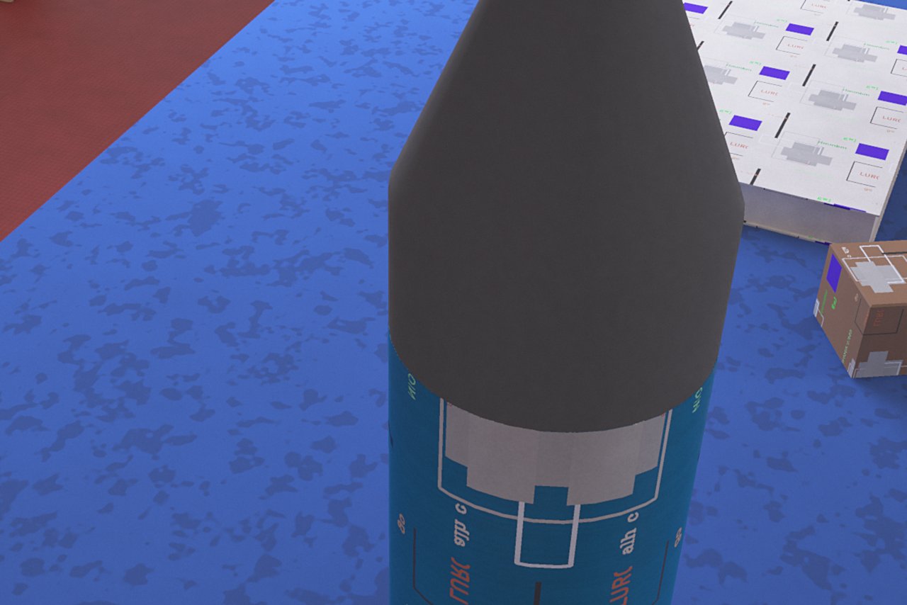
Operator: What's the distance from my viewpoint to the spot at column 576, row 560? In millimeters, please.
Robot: 290 millimeters
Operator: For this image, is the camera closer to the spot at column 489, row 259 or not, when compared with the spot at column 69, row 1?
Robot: yes
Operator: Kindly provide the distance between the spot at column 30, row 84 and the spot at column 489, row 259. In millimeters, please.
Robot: 2000 millimeters
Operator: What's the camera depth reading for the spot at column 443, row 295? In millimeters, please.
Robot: 258 millimeters
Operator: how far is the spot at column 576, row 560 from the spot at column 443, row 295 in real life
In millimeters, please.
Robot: 74 millimeters
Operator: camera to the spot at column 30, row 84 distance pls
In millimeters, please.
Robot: 2092 millimeters
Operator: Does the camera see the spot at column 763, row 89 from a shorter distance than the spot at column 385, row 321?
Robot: no
